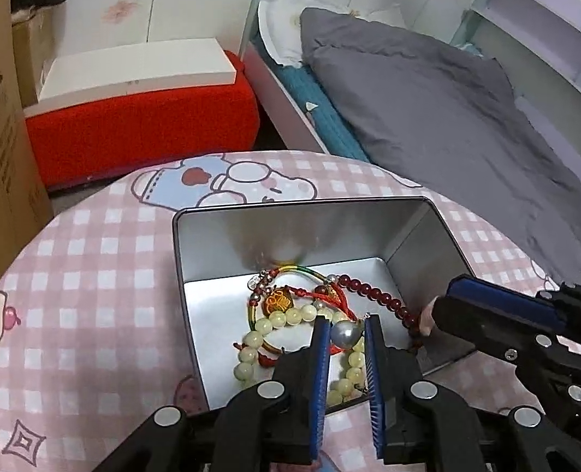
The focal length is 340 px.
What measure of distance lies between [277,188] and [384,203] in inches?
3.67

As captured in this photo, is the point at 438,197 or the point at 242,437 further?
the point at 438,197

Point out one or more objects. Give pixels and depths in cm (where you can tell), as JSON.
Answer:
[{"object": "pale bead bracelet", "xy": [249, 355]}, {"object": "grey cover", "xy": [454, 123], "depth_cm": 85.5}, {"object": "silver tin box", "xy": [214, 243], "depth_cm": 16.3}, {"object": "dark red bead bracelet", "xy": [378, 295]}]

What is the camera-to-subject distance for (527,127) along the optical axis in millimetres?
1045

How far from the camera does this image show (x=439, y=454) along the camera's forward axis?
0.169 feet

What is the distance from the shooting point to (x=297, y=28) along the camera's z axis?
3.232 feet

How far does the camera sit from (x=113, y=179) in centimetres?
103.6

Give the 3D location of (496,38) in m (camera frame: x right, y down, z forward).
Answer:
(1.011, -1.049, 1.288)

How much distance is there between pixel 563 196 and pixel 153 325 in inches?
44.44

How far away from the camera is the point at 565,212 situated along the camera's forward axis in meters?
0.746

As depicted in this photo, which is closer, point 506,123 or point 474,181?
point 474,181

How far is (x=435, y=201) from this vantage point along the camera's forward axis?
296 millimetres

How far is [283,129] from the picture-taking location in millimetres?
979

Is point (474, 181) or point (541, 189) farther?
point (541, 189)

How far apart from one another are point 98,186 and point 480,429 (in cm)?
121.5

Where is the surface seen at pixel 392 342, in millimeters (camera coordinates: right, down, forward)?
(61, 66, 193)

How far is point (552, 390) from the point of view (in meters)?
0.074

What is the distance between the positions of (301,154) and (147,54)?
38.36 inches
